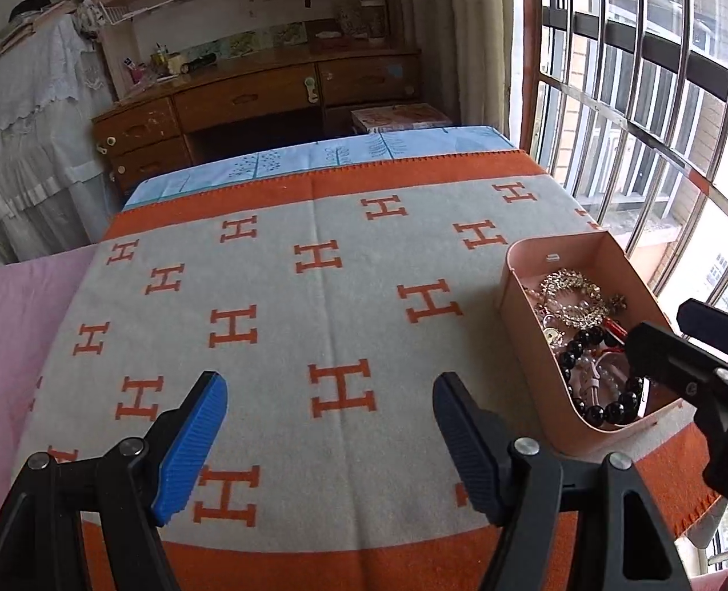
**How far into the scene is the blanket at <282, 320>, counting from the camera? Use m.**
0.30 metres

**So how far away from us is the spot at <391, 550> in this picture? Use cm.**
17 centimetres

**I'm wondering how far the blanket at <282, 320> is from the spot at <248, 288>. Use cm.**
6 centimetres

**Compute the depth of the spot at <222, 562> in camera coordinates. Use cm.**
16 centimetres

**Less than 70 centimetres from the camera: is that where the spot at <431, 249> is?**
yes

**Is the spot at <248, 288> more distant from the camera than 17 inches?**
no

